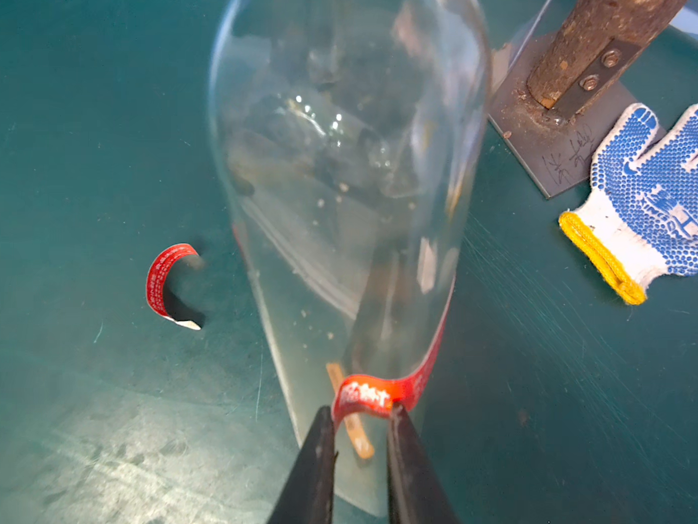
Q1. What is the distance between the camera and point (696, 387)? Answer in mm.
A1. about 236 millimeters

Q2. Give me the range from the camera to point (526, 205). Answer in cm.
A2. about 27.4 centimeters

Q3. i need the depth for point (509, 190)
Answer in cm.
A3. about 27.8 centimeters

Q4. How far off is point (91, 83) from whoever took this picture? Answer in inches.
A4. about 11.3 inches

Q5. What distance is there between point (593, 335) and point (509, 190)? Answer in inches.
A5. about 4.6 inches

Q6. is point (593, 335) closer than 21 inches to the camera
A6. yes

